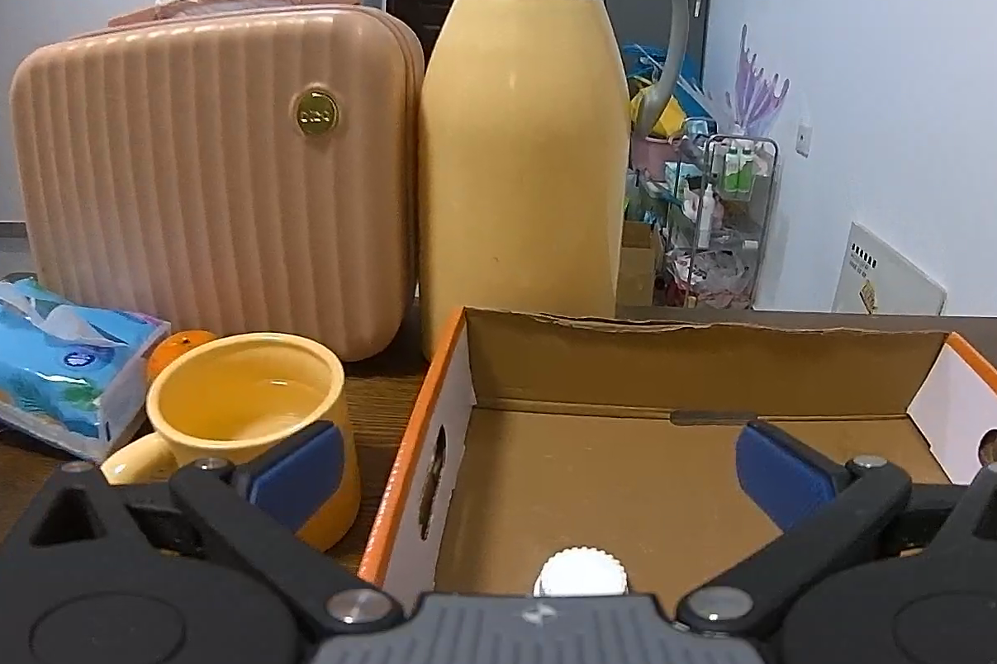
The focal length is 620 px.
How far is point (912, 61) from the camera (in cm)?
111.2
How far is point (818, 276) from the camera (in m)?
1.593
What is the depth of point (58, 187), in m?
0.326
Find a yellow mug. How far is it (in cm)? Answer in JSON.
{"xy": [255, 417], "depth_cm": 29.1}
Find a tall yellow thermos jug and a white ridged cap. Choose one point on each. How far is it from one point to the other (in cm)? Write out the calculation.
Tall yellow thermos jug: at (519, 135), depth ≈ 34.5 cm
White ridged cap: at (582, 574), depth ≈ 23.5 cm
Gap across the image ≈ 20.5 cm
Depth gap = 34.5 - 23.5 = 11.0 cm
Straight-line distance = √(gap across the image² + depth gap²) = √(20.5² + 11.0²) = 23.3 cm
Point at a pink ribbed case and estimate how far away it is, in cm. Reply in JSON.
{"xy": [213, 178], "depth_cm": 33.6}
